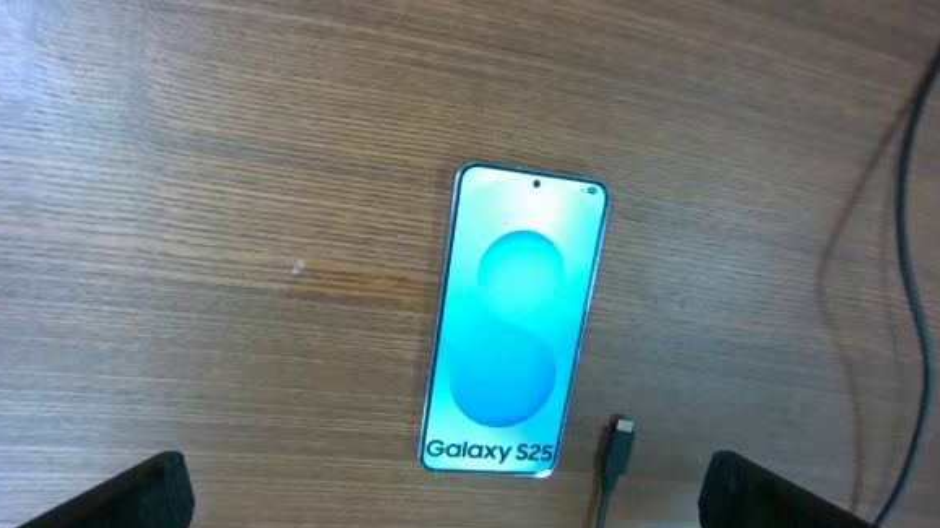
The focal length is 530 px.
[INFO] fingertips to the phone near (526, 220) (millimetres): 158
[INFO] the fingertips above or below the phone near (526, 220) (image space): below
